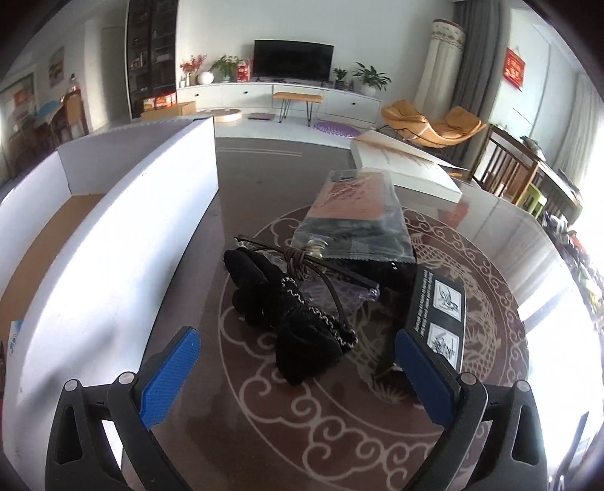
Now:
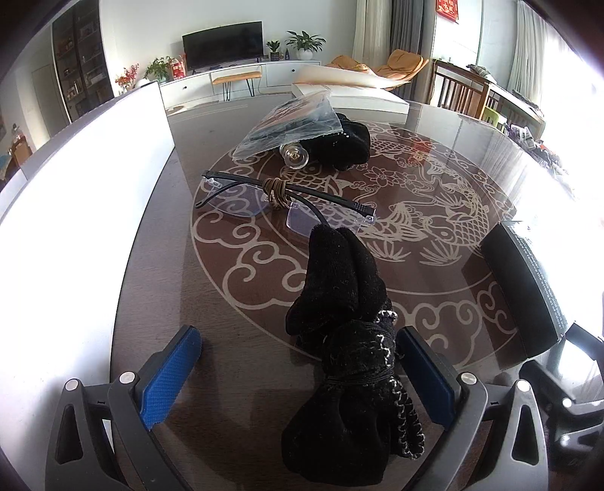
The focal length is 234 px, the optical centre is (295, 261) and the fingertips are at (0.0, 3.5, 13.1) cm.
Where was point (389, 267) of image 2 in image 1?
[383, 406]
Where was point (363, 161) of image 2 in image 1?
[406, 290]
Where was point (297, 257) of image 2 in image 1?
[311, 384]
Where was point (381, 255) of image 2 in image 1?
[382, 395]
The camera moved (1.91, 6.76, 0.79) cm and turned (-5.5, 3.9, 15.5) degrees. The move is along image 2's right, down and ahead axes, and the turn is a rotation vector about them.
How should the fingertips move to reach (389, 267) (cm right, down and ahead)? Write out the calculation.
Same point in image 1: (383, 406)
Lens distortion: too large to triangulate
Depth by eye: about 13.9 cm
Right of the camera: about 5.9 cm
Down from the camera: about 0.4 cm
From the fingertips = (right, down, depth) - fingertips = (5.9, 0.4, 13.9) - (0.0, 3.5, 13.1) = (5.9, -3.1, 0.8) cm
Is that point where the fingertips would close? no
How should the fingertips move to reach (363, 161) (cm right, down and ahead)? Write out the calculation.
Same point in image 1: (406, 290)
Lens distortion: too large to triangulate
Depth by eye: about 17.5 cm
Right of the camera: about 5.6 cm
Down from the camera: about -8.3 cm
From the fingertips = (right, down, depth) - fingertips = (5.6, -8.3, 17.5) - (0.0, 3.5, 13.1) = (5.6, -11.8, 4.4) cm
Is that point where the fingertips would close? no
